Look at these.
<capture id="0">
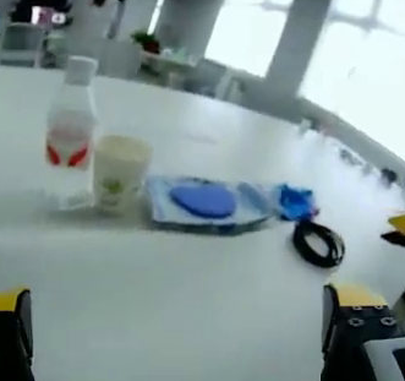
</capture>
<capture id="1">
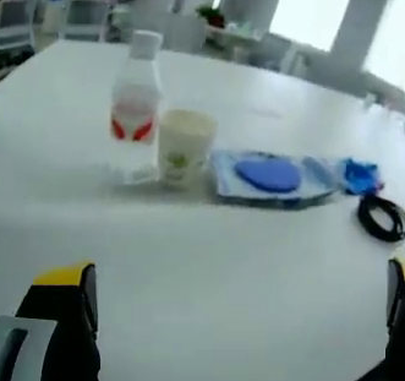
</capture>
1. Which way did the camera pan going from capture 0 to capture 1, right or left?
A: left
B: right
A: left
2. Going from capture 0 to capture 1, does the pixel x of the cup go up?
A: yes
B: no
A: yes
